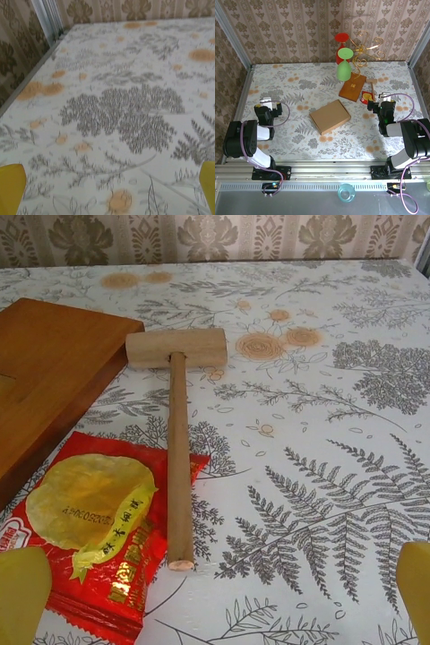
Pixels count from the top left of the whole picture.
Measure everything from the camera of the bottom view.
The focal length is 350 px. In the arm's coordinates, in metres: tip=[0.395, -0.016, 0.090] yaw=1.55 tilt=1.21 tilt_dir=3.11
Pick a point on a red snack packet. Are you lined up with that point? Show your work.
Red snack packet: at (100, 528)
Going straight down, the gripper lands at: (220, 638)
Error right in the image ≈ -0.054 m
Error up in the image ≈ 0.040 m
Image right, in the arm's axes = (cos(yaw), sin(yaw)) = (cos(1.55), sin(1.55)) = (0.021, 1.000)
Image up, in the arm's axes = (-sin(yaw), cos(yaw)) = (-1.000, 0.021)
Move = error right × image right + error up × image up = -0.054 × (0.021, 1.000) + 0.040 × (-1.000, 0.021) = (-0.041, -0.053) m
New position = tip + move = (0.395, -0.016) + (-0.041, -0.053) = (0.354, -0.069) m
Length of the move = √((-0.041)² + (-0.053)²) = 0.067 m
Lined up (within 0.02 m)? 0.067 ≥ 0.02, so no
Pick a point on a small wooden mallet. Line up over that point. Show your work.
Small wooden mallet: at (176, 438)
Going straight down, the gripper lands at: (220, 638)
Error right in the image ≈ -0.024 m
Error up in the image ≈ 0.095 m
Image right, in the arm's axes = (cos(yaw), sin(yaw)) = (cos(1.55), sin(1.55)) = (0.021, 1.000)
Image up, in the arm's axes = (-sin(yaw), cos(yaw)) = (-1.000, 0.021)
Move = error right × image right + error up × image up = -0.024 × (0.021, 1.000) + 0.095 × (-1.000, 0.021) = (-0.096, -0.022) m
New position = tip + move = (0.395, -0.016) + (-0.096, -0.022) = (0.299, -0.038) m
Length of the move = √((-0.096)² + (-0.022)²) = 0.098 m
Lined up already (within 0.02 m)? 0.098 ≥ 0.02, so no
